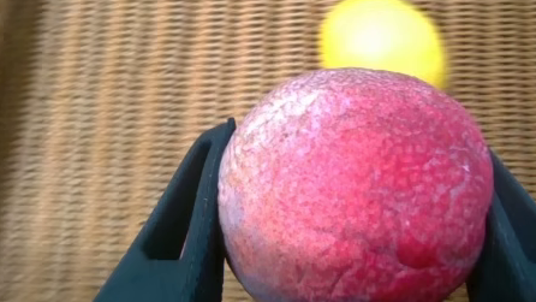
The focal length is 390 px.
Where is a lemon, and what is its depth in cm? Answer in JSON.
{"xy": [379, 36], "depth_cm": 20.4}
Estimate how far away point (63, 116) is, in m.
0.25
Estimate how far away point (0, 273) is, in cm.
23.0
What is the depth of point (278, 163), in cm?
8.8
